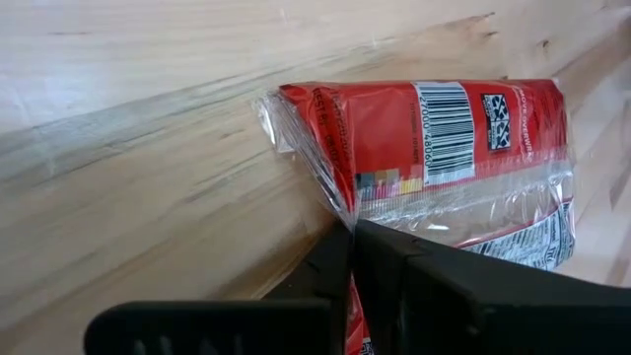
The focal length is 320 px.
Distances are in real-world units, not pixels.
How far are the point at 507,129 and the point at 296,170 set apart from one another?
7.7cm

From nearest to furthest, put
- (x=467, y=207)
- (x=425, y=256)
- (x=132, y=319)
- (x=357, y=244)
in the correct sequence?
(x=132, y=319) → (x=425, y=256) → (x=357, y=244) → (x=467, y=207)

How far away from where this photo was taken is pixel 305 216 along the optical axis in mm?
94

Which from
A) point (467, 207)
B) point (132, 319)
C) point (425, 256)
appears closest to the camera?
point (132, 319)

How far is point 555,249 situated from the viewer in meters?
0.132

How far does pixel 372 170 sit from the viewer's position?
0.094 meters

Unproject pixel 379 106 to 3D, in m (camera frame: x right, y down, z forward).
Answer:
(0.018, -0.022, 0.093)

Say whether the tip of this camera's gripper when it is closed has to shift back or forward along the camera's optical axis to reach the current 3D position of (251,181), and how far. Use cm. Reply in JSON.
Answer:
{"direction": "back", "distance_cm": 2.4}

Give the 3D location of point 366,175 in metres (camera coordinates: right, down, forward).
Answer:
(0.014, -0.002, 0.094)

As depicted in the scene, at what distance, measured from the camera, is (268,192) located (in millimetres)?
88

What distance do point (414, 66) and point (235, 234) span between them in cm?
8.6

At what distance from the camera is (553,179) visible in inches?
4.99

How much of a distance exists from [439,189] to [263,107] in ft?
0.203

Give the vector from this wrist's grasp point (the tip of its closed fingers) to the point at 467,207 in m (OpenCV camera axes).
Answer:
(0.042, -0.010, 0.002)

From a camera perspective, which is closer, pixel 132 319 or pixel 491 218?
pixel 132 319

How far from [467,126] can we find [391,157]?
0.030 meters

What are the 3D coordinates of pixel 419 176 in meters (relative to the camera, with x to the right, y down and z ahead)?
(0.032, -0.001, 0.101)

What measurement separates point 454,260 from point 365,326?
43mm

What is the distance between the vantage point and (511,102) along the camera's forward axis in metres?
0.113

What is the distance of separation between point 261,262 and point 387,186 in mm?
43

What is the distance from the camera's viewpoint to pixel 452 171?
0.344ft

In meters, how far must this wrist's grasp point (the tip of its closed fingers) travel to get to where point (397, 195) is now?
0.023

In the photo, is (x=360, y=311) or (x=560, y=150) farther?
(x=560, y=150)

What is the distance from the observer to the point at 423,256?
0.208 ft

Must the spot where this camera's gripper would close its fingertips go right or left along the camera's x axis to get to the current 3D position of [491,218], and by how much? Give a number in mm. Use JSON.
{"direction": "right", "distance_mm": 53}

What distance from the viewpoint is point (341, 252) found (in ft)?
0.253

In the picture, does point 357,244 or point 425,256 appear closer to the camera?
point 425,256
